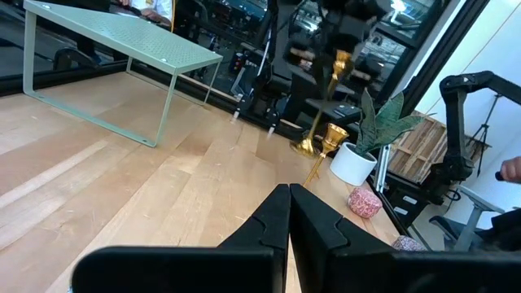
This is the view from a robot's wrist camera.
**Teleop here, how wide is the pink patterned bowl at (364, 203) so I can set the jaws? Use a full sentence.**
Measured across, the pink patterned bowl at (364, 203) comes to 58 mm.

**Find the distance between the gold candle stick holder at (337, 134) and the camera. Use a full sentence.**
Along the camera's viewing axis, the gold candle stick holder at (337, 134) is 479 mm out.

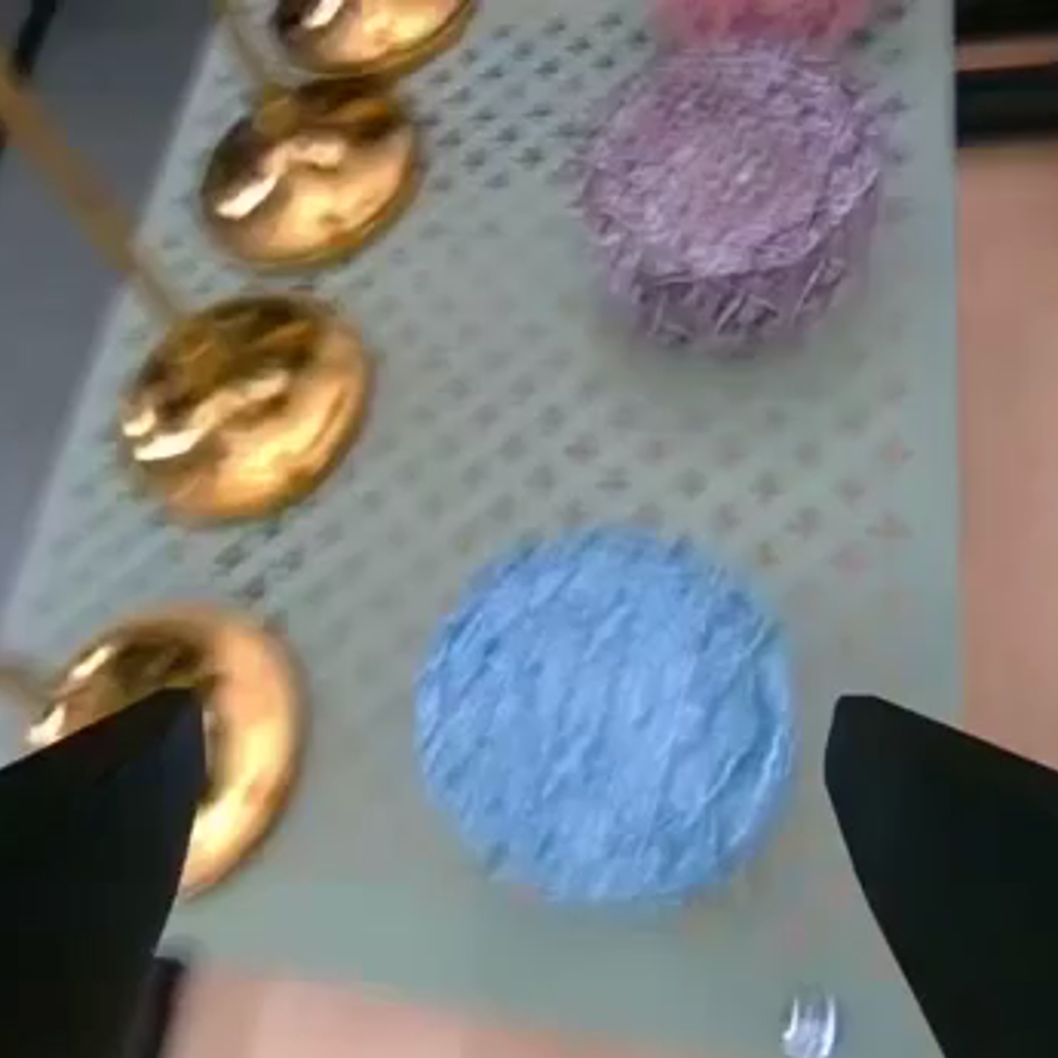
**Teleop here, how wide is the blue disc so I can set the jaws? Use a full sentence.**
Measured across, the blue disc comes to 60 mm.

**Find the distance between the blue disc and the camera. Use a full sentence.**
Along the camera's viewing axis, the blue disc is 159 mm out.

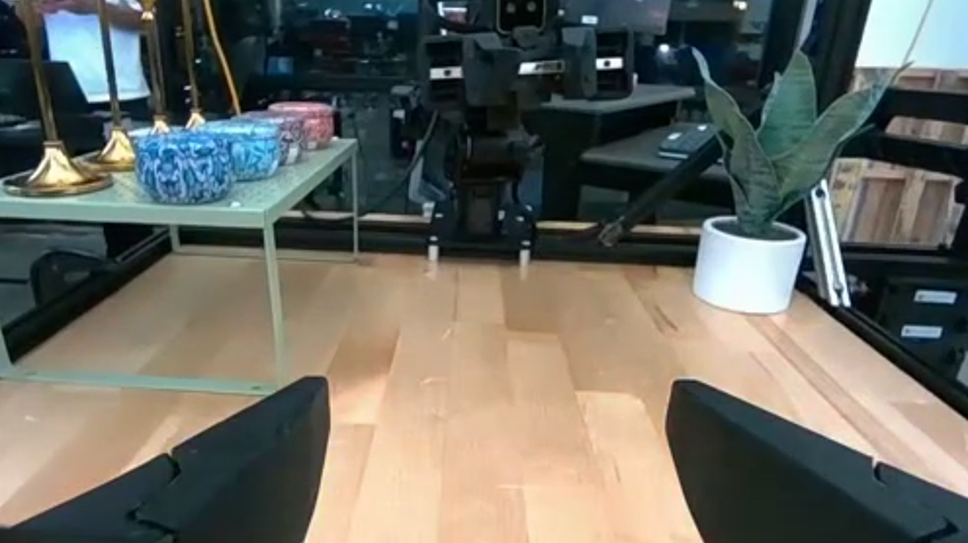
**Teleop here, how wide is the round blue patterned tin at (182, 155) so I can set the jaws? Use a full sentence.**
Measured across, the round blue patterned tin at (182, 155) comes to 58 mm.

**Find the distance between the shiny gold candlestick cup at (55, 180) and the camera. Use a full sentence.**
Along the camera's viewing axis, the shiny gold candlestick cup at (55, 180) is 423 mm out.

